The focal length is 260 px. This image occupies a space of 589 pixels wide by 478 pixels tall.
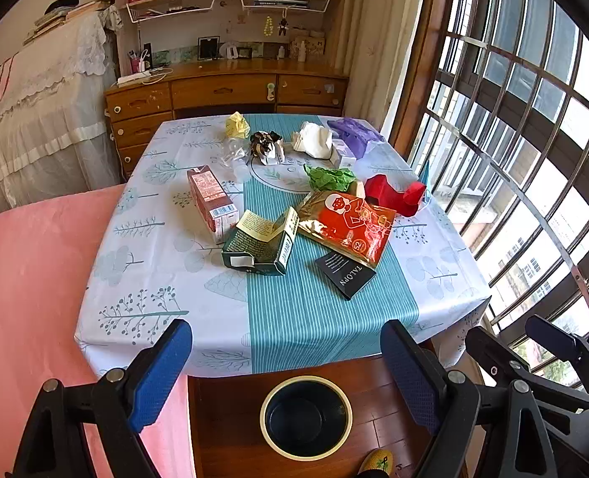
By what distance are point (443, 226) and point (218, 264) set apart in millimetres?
422

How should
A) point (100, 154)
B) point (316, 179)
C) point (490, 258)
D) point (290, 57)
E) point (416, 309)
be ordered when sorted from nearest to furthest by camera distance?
point (416, 309) → point (316, 179) → point (490, 258) → point (100, 154) → point (290, 57)

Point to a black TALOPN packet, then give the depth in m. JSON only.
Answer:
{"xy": [345, 274], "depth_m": 0.344}

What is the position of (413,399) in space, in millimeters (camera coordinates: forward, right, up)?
(75, 45, -59)

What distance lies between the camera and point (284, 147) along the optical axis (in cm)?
57.5

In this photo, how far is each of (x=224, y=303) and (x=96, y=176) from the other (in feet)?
4.201

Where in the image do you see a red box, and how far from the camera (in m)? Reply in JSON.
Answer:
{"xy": [395, 192], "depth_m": 0.496}

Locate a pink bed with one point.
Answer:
(12, 305)

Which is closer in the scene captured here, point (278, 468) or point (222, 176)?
point (222, 176)

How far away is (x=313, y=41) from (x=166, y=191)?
1.370 m

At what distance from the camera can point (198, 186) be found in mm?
367

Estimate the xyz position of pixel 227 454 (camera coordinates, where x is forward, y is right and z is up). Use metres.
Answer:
(0.597, -0.209, -0.696)

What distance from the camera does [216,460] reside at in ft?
1.886

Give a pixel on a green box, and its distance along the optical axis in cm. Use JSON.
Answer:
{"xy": [259, 242], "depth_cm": 34.7}

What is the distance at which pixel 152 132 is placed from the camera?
1060 mm

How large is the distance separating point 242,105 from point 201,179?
895 mm

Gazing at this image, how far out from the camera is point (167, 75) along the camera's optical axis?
0.910 metres

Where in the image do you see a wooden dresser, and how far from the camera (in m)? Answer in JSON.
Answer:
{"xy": [226, 92], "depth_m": 1.017}

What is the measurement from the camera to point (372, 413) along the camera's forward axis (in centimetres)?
74.6

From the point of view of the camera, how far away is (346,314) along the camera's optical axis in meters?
0.309

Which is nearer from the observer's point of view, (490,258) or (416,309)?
(416,309)

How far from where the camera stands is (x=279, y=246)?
0.307 metres

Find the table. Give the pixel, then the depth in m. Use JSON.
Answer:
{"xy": [184, 288], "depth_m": 0.305}
